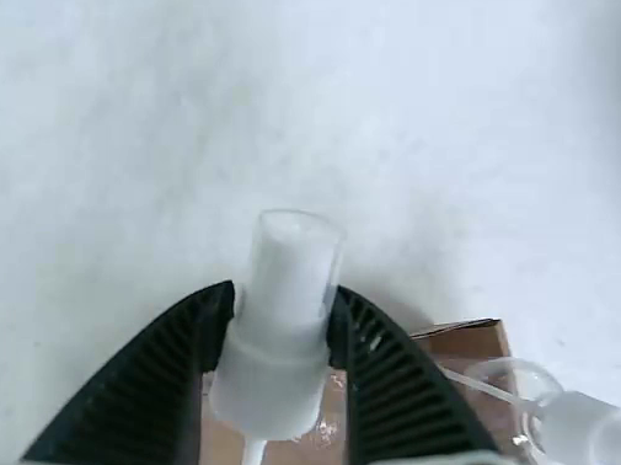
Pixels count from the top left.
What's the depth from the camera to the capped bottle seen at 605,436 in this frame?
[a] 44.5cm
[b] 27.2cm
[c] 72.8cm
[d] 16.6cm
[d]
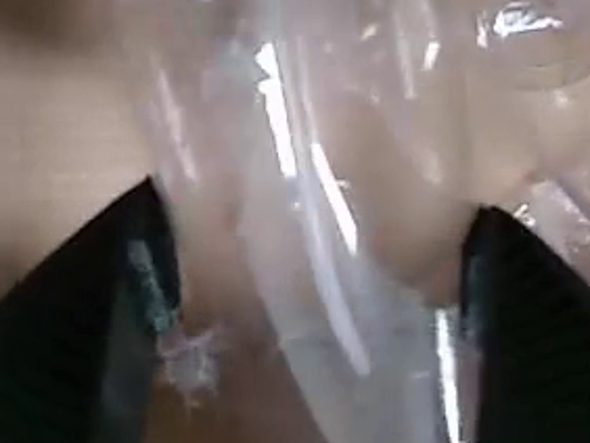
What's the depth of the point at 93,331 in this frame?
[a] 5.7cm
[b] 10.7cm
[b]
